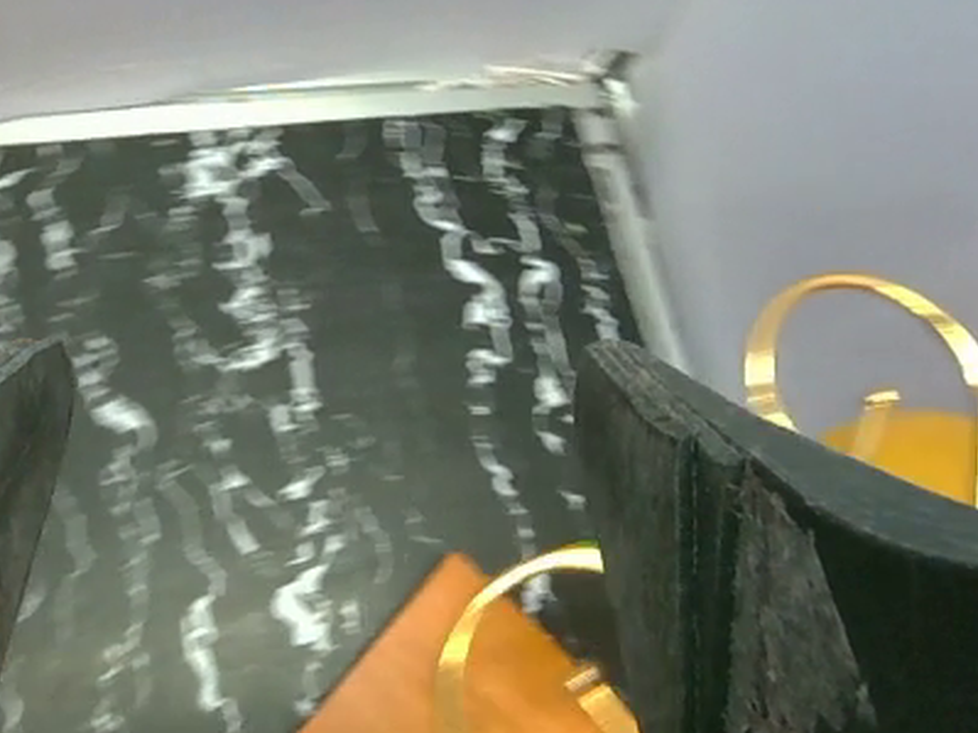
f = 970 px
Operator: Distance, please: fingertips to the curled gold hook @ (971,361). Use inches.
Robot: around 14.6in
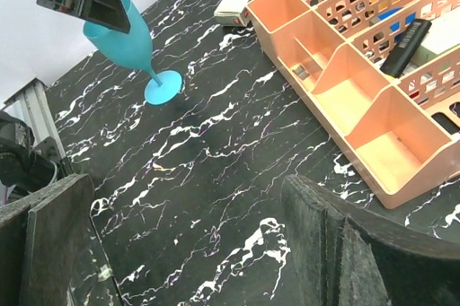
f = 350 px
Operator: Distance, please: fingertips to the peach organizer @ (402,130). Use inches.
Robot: around 13.0in
